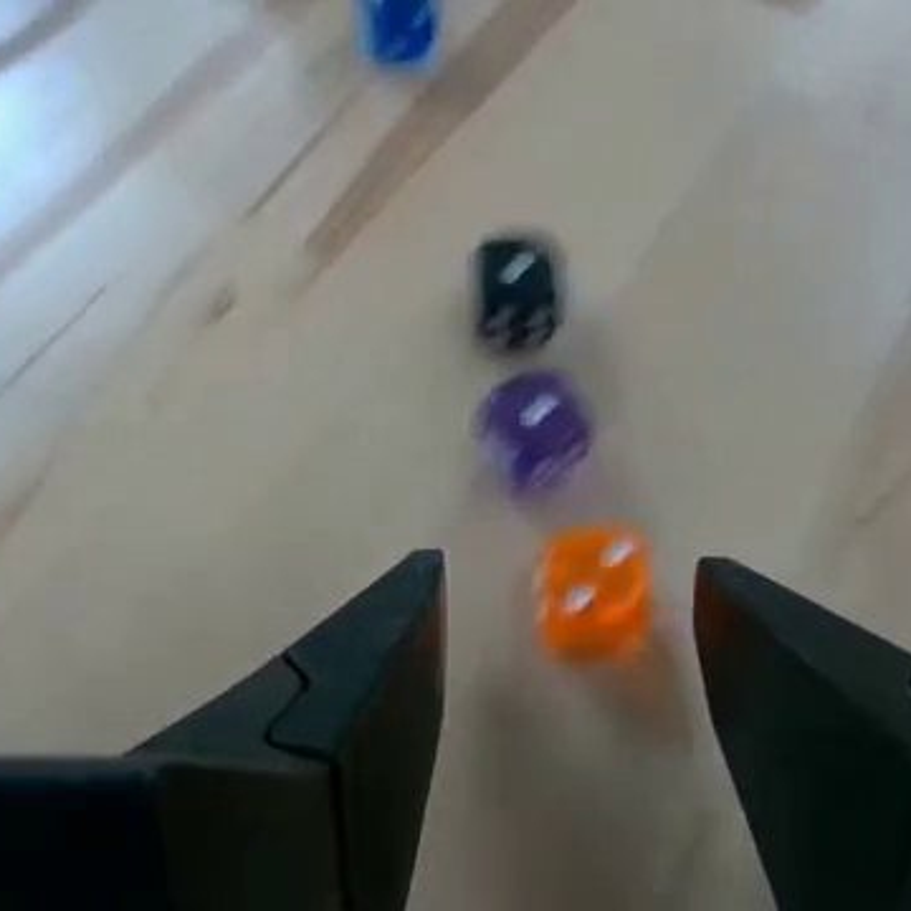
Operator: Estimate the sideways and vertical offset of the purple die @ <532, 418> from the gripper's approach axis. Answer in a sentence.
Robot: Shift 0.2 in to the left and 0.8 in up.
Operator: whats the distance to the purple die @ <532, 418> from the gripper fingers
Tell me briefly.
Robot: Distance from the fingertips to the purple die @ <532, 418>: 1.1 in.
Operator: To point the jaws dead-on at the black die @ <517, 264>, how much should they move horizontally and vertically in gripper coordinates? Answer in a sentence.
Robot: Aligning the claw with the black die @ <517, 264> in gripper coordinates takes 0.3 in to the left and 1.6 in up.
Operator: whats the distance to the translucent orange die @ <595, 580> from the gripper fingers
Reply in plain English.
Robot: Distance from the fingertips to the translucent orange die @ <595, 580>: 0.2 in.
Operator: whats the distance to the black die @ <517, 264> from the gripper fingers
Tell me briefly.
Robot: Distance from the fingertips to the black die @ <517, 264>: 2.2 in.
